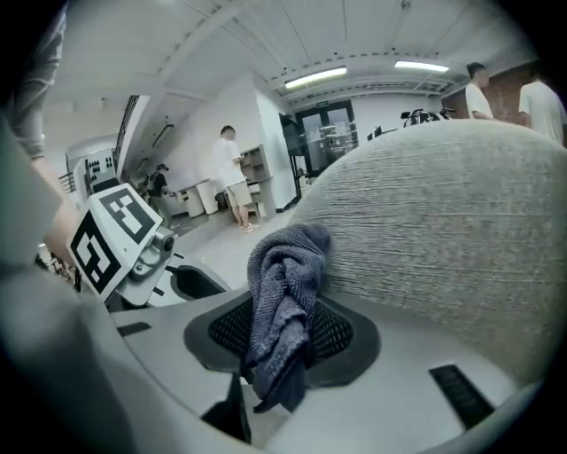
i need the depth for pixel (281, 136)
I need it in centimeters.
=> Pixel (281, 136) sits about 266.8 centimeters away.
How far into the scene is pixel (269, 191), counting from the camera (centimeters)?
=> Its depth is about 242.2 centimeters.
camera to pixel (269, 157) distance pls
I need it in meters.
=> Its depth is about 2.288 meters.
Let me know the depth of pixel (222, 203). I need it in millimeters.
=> The camera is 2918 millimeters from pixel (222, 203).
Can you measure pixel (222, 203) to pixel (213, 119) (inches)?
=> Estimated: 74.2 inches.
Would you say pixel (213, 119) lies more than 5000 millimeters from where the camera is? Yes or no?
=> no
